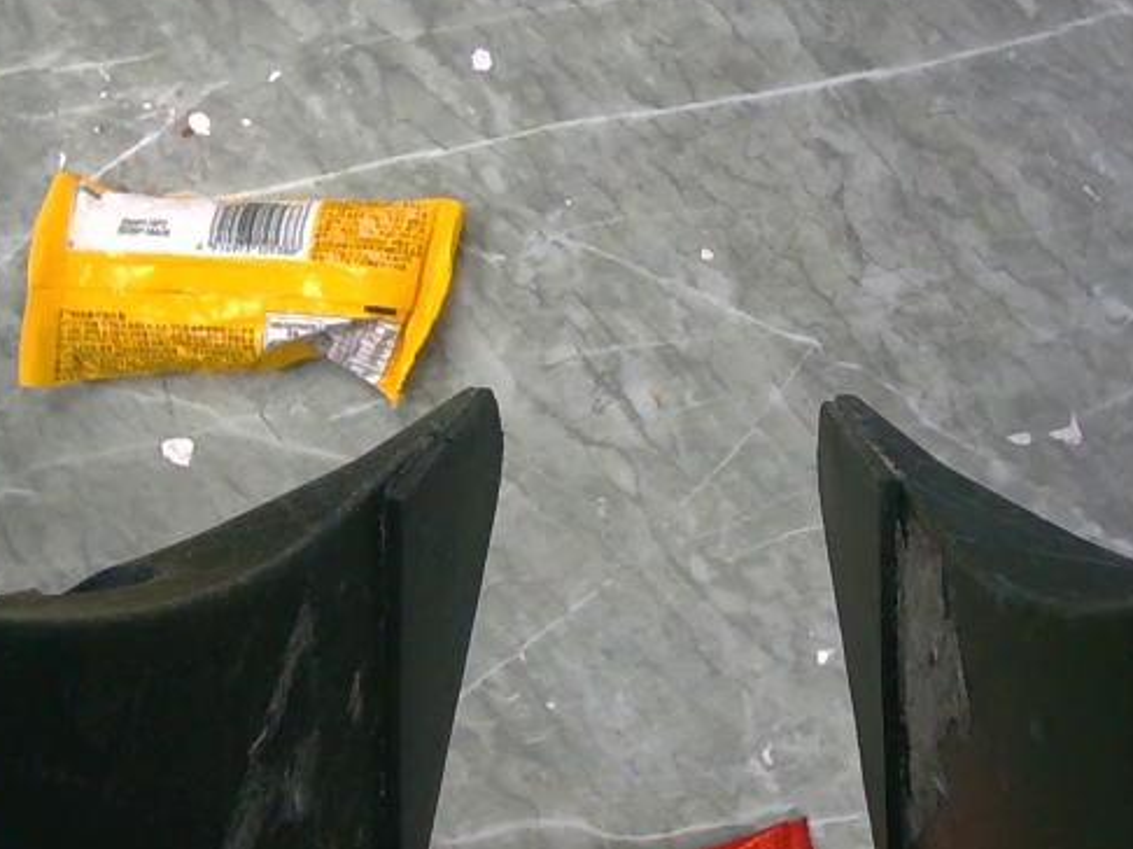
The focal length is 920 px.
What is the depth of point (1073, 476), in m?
0.297
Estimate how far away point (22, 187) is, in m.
0.297
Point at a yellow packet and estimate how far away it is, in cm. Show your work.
Location: (145, 283)
Edges: (30, 278), (441, 306)
Size in pixels = sqrt((441 - 30)^2 + (306 - 278)^2) = 412 px
Real size ≈ 12.6 cm
Distance = focal length * real size / size in pixels = 920 * 12.6 / 412 = 28.1 cm
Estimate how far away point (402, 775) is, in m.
0.096
